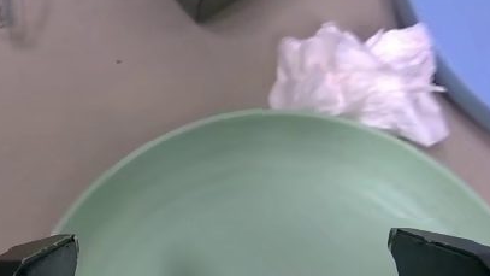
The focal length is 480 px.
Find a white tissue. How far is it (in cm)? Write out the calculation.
Position in the image: (376, 81)
Endpoints: (278, 58), (443, 89)
Apparent size = √((443 - 278)² + (89 - 58)²) = 168 px
True size ≈ 7.2 cm
Distance = focal length × true size / apparent size = 480 × 7.2 / 168 = 20.6 cm
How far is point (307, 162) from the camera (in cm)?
18.4
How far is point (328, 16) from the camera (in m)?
0.219
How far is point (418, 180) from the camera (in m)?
0.182
